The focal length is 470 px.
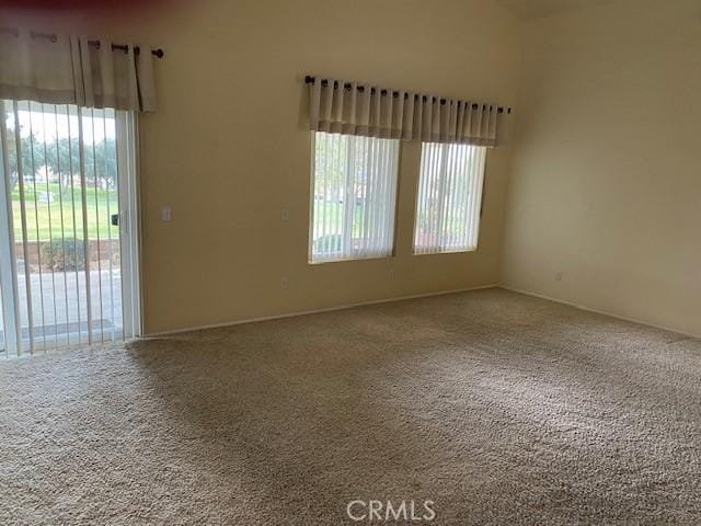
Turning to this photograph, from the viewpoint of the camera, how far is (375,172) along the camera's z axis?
15.8 ft

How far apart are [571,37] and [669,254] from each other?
2.52 meters

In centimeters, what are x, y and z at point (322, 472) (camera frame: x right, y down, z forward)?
(-13, 99, 221)

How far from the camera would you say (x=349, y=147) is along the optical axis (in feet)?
14.9

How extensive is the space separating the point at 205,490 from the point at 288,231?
2656mm

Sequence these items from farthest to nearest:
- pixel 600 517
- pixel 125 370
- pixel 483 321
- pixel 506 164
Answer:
1. pixel 506 164
2. pixel 483 321
3. pixel 125 370
4. pixel 600 517

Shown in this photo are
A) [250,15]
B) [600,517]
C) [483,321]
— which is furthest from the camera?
[483,321]

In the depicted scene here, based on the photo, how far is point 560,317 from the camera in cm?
488

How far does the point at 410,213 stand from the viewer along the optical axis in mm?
5156

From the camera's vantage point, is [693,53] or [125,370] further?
[693,53]

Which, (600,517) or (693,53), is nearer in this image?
(600,517)

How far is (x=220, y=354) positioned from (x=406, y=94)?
3.07 metres

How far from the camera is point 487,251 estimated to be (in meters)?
6.00

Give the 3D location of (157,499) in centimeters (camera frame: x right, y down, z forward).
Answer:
(-82, 100, 200)

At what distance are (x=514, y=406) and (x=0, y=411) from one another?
9.82 feet

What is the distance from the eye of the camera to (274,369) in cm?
331

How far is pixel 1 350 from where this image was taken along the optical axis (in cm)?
336

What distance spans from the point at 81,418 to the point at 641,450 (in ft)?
9.97

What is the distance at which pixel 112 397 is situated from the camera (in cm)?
285

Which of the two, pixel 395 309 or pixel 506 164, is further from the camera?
pixel 506 164

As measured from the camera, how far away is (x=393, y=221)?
5.07 m

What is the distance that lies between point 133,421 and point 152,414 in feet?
0.35

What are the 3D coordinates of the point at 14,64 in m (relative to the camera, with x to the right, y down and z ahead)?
(-2.12, -1.25, 2.97)
